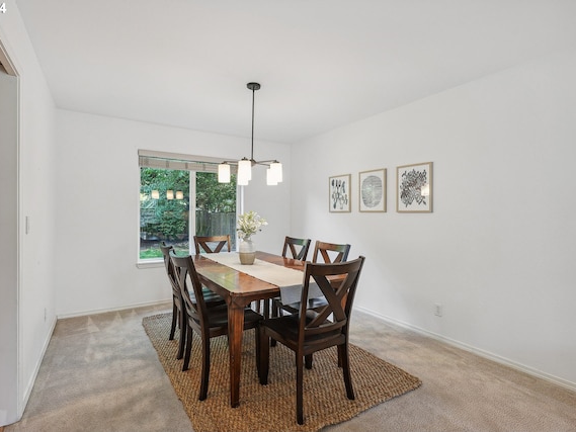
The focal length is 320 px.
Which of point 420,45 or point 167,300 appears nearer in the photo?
point 420,45

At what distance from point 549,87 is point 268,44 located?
2.10 meters

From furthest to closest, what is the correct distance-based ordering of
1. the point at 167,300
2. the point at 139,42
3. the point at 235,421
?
the point at 167,300 → the point at 139,42 → the point at 235,421

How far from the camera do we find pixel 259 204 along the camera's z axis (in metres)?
4.98

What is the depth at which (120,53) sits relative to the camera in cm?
235

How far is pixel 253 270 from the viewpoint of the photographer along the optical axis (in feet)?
8.46

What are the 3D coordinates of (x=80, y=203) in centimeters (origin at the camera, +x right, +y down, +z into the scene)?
(-241, -14, 367)

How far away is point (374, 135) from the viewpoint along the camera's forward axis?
12.5ft

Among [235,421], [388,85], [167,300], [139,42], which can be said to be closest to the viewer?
[235,421]

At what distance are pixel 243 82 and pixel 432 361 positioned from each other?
114 inches

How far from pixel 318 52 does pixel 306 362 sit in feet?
7.73

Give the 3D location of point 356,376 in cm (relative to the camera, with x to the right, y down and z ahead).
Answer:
(50, 118, 234)

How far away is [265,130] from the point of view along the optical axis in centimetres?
446

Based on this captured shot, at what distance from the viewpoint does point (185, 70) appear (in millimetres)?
2625

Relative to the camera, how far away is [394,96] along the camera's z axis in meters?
3.21

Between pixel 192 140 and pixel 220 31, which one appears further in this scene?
pixel 192 140

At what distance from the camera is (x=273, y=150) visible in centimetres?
514

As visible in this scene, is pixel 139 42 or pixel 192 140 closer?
pixel 139 42

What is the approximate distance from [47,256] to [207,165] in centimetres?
223

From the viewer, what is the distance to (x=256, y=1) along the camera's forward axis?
5.89 feet

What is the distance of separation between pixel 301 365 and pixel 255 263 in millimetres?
1189

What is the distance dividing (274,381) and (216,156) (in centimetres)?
324

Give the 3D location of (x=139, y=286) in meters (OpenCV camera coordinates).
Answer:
(-1.90, 0.90, 4.04)
